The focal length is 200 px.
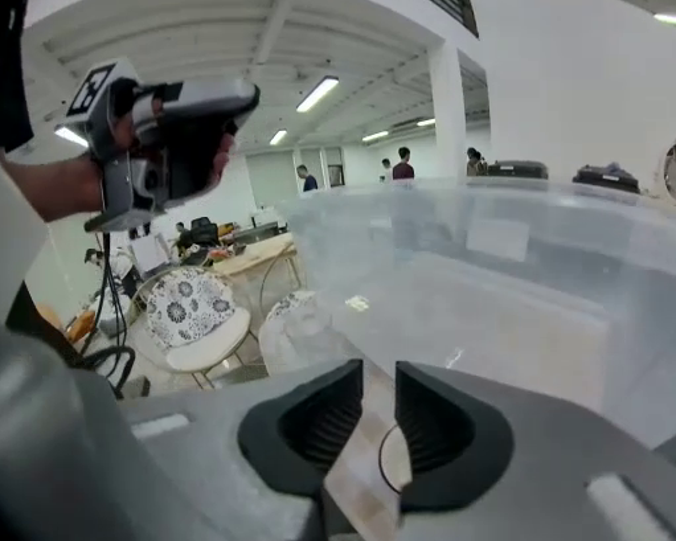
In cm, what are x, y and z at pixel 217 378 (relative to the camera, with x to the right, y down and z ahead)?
(-81.0, 70.3, 117.4)

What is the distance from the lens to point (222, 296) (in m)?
0.948

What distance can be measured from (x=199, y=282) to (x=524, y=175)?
8.213 feet

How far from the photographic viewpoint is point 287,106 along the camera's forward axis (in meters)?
3.105

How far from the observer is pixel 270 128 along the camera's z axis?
13.343 feet

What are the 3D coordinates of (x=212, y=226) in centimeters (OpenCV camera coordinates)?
(-212.4, -70.6, 315.0)

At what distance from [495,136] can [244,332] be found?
3160 millimetres

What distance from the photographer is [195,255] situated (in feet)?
5.672

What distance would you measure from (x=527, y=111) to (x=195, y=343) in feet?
11.379

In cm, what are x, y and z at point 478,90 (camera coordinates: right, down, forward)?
(234.4, -326.3, 223.1)

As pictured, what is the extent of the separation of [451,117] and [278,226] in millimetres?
3228

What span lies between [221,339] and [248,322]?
0.130m

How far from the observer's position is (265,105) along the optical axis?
2904mm

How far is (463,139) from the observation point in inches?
60.78

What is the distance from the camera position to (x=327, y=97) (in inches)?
118.82

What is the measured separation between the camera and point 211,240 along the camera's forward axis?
10.408 feet

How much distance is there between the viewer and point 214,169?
6.80 inches
